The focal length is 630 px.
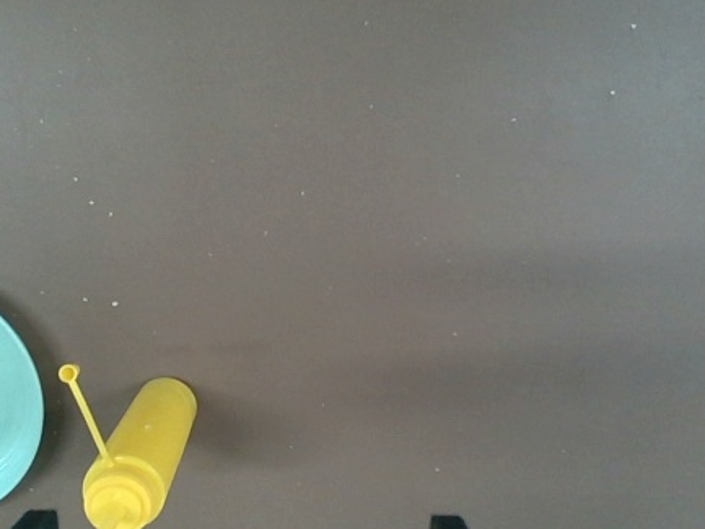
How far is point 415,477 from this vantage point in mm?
507

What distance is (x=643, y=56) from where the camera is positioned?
47.5cm

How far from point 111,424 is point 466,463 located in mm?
285

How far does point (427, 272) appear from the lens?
1.583ft

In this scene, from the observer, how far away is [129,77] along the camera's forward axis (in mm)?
439

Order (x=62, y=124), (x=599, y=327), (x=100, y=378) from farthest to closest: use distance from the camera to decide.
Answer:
(x=599, y=327) → (x=100, y=378) → (x=62, y=124)

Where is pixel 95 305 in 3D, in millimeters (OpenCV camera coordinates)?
(-195, 31, 461)

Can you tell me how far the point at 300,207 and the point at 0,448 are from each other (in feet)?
0.987

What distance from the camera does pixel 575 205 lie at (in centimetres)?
48.6

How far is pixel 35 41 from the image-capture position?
0.429m

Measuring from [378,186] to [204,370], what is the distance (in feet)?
0.631

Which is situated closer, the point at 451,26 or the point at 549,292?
the point at 451,26

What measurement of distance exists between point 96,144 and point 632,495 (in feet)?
1.660

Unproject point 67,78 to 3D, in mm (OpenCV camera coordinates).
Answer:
(-202, -132, 435)

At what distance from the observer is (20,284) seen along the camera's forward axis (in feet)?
1.486

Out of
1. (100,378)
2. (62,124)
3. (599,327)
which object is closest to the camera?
(62,124)

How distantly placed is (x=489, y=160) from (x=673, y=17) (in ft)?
0.522

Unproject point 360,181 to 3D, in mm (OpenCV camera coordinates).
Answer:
(5, -60, 467)

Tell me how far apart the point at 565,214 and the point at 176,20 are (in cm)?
31.4

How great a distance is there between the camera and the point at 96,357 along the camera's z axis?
1.533ft

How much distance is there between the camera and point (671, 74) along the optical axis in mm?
478

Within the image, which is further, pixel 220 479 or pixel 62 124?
pixel 220 479

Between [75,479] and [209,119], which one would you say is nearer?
[209,119]
